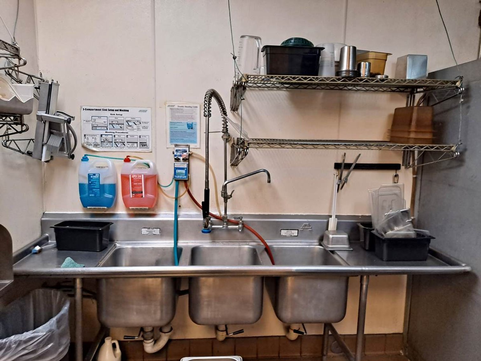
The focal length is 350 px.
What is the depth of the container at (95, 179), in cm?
222.8
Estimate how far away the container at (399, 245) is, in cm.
212.4
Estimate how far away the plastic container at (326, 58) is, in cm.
199.8
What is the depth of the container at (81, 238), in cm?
214.0
